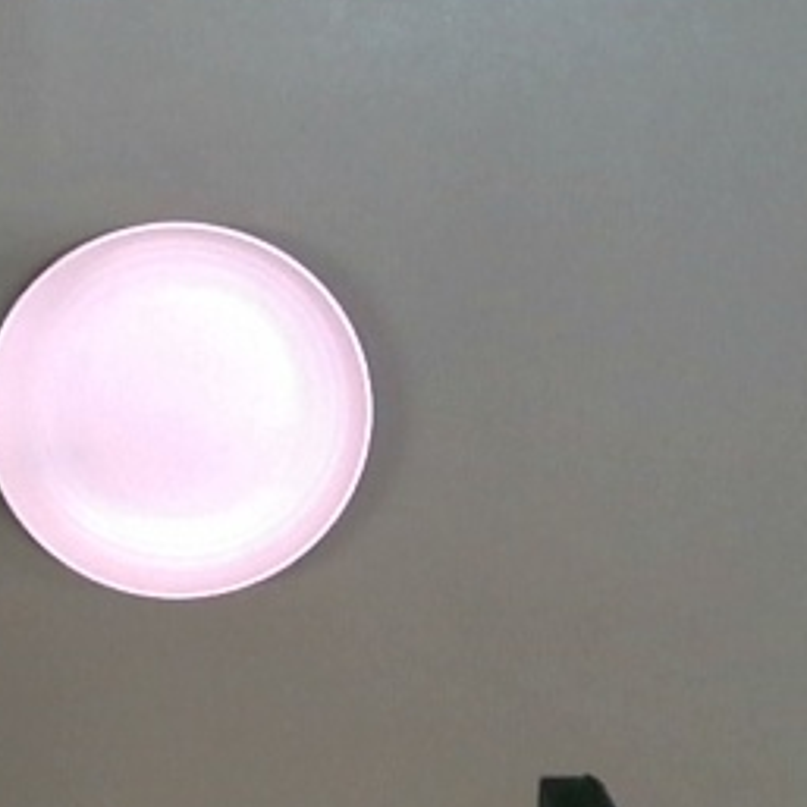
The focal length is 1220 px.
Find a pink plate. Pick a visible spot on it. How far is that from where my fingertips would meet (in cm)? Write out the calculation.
Where the fingertips would meet: at (181, 802), depth ≈ 16.4 cm
Pink plate: at (177, 412), depth ≈ 62.8 cm
Forward = object depth - fingertip depth = 62.8 - 16.4 = 46.4 cm
Right of the fingertips ≈ -3.3 cm
Down from the fingertips ≈ -3.3 cm
Distance = √(forward² + right² + down²) = √(46.4² + (-3.3)² + (-3.3)²) = 46.6 cm
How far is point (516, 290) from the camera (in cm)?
62.9
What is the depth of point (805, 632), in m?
0.676
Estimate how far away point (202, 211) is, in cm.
61.4
